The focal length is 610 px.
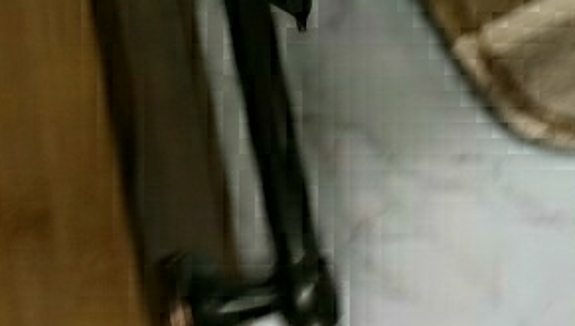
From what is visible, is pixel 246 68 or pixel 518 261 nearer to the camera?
pixel 246 68

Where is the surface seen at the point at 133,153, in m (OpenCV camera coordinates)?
(-0.059, -0.004, 0.241)

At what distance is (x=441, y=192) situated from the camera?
1.066ft

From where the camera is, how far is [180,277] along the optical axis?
0.817ft

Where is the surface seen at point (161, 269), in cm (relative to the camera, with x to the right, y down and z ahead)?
(-4.9, 4.2, 24.5)

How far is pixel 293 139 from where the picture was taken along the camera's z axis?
0.264 metres

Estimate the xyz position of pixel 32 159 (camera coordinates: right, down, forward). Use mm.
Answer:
(-93, -2, 234)

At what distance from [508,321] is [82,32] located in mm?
246

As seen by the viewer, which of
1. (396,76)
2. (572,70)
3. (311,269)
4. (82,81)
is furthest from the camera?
(396,76)

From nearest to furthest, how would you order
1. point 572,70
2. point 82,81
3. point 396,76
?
point 82,81, point 572,70, point 396,76

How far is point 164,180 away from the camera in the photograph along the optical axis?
268mm

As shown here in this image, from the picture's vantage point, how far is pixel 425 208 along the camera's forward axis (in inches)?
12.84

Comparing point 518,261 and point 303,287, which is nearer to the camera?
point 303,287

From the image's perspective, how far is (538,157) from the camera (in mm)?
315

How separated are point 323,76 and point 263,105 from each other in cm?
8.9

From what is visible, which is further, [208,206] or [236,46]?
[208,206]

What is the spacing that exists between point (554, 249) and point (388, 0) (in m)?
0.162

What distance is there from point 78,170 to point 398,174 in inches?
6.69

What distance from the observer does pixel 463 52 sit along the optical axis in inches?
12.22

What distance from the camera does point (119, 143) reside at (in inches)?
9.06

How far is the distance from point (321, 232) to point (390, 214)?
39 millimetres

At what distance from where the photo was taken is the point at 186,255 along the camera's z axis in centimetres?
26.2

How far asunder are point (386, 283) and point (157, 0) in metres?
0.188
